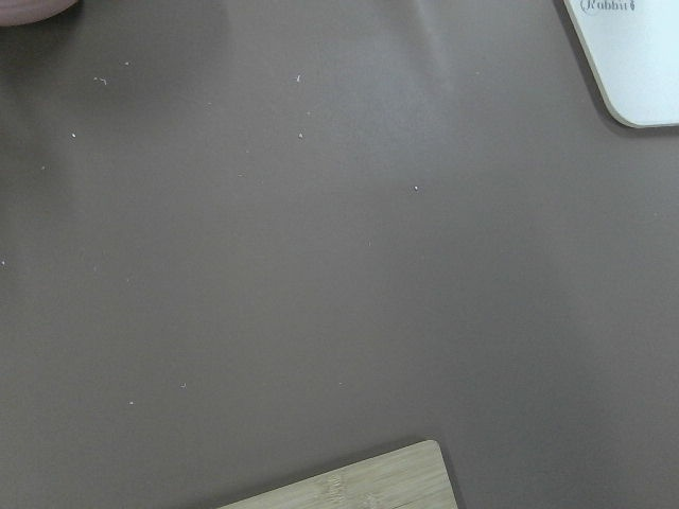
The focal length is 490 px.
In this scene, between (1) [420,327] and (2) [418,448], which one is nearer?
(2) [418,448]

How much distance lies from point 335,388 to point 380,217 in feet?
0.498

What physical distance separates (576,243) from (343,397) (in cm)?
27.6

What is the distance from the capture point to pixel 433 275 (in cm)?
43.1

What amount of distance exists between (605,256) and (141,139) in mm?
439

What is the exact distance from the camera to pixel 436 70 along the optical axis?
50.2 centimetres

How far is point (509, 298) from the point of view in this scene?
0.442 metres

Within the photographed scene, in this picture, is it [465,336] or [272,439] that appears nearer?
[272,439]

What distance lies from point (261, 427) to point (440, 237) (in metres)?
0.222

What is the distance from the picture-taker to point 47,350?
340 mm

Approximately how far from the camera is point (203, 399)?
1.164ft

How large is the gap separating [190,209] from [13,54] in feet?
0.633

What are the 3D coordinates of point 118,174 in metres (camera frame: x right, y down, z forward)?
(-0.175, -0.066, 0.389)

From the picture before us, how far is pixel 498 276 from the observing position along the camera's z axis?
0.446 meters

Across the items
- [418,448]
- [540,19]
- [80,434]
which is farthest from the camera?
[540,19]

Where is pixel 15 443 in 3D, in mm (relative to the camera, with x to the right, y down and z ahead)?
(-211, 121, 319)

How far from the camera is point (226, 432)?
0.352m

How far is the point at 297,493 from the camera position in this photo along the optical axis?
33.6 cm

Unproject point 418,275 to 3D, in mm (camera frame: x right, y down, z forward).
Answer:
(68, 15, 427)

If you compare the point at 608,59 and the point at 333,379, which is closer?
the point at 333,379

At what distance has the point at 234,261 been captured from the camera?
1.283ft

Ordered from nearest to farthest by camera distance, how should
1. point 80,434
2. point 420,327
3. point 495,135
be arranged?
1. point 80,434
2. point 420,327
3. point 495,135

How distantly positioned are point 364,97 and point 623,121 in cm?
29.7
